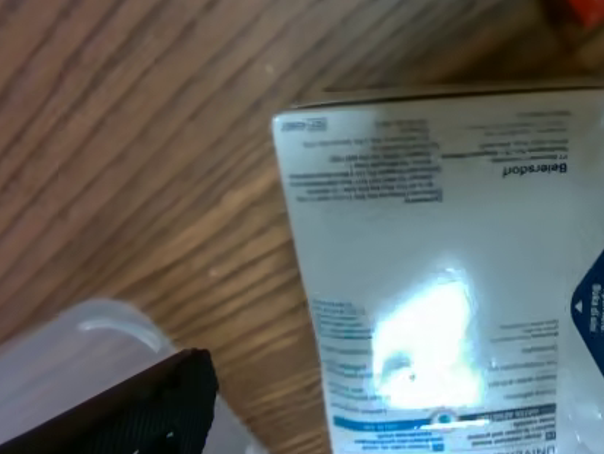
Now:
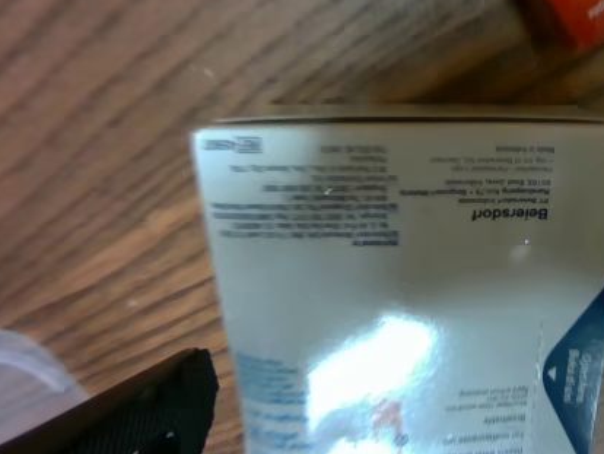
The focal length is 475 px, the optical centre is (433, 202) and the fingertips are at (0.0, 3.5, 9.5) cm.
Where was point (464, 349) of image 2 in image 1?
[501, 289]
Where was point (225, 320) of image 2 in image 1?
[302, 274]
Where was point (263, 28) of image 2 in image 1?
[314, 27]
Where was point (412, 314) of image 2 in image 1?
[456, 261]
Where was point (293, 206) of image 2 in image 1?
[355, 173]
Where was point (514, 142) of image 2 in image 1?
[535, 109]
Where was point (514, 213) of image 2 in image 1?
[538, 169]
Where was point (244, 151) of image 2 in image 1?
[313, 129]
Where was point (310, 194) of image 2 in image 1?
[368, 162]
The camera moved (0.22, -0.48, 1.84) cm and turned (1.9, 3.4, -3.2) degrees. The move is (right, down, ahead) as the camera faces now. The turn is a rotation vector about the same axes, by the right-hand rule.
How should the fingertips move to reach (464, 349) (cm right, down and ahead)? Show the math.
In image 1: (501, 289)
Lens distortion: small
With the camera's turn undone = (501, 289) rotated by (-1.9, -3.4, 3.2) degrees = (467, 308)
Disparity in y = 308 - 349 = -41 px
Pixels from centre = 308 - 202 = 106 px
Depth = (focal length * move down - pixels from centre * move ahead) / disparity = (475 * (-0.48) - 106 * 1.84) / (-41) = (-228 - 195.04) / (-41) = -423.04 / (-41) = 10.3 cm
Right of the camera = (x - centre x) * depth / focal length = (464 - 433) * 10.3 / 475 = 0.7 cm
Down from the camera = (y - centre y) * depth / focal length = (349 - 202) * 10.3 / 475 = 3.2 cm
Offset = (right, down, depth) - fingertips = (0.7, 3.2, 10.3) - (0.0, 3.5, 9.5) = (0.7, -0.3, 0.8) cm
Would closing now pinch that exact spot? maybe
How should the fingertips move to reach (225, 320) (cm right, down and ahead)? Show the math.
In image 1: (302, 274)
Lens distortion: small
With the camera's turn undone = (302, 274) rotated by (-1.9, -3.4, 3.2) degrees = (266, 283)
Disparity in x = 266 - 225 = 41 px
Pixels from centre = 266 - 433 = -167 px
Depth = (focal length * move right - pixels from centre * move ahead) / disparity = (475 * 0.22 - (-167) * 1.84) / 41 = (104.5 - (-307.28)) / 41 = 411.78 / 41 = 10.0 cm
Right of the camera = (x - centre x) * depth / focal length = (225 - 433) * 10.0 / 475 = -4.4 cm
Down from the camera = (y - centre y) * depth / focal length = (320 - 202) * 10.0 / 475 = 2.5 cm
Offset = (right, down, depth) - fingertips = (-4.4, 2.5, 10.0) - (0.0, 3.5, 9.5) = (-4.4, -1.0, 0.5) cm
Would closing now pinch that exact spot? maybe
